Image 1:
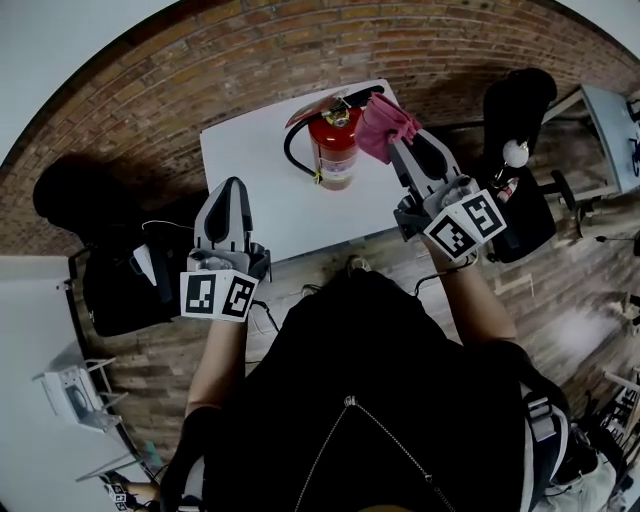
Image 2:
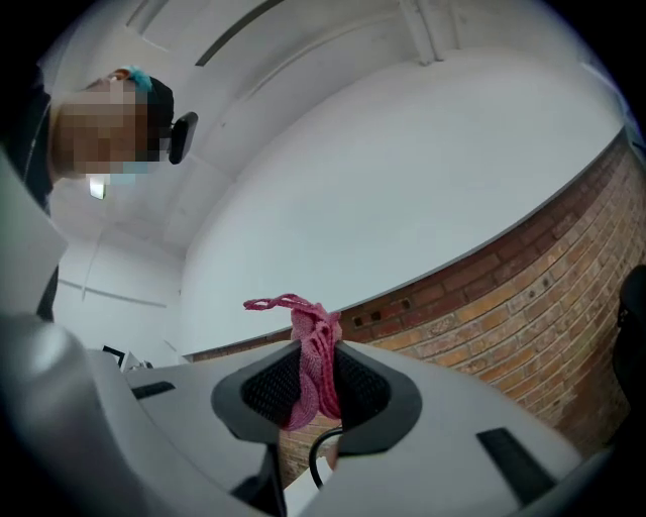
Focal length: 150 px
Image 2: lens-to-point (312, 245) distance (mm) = 603
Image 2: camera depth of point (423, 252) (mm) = 381
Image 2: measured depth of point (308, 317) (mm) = 110
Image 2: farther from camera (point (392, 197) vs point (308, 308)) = point (392, 197)
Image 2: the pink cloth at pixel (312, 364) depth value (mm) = 96
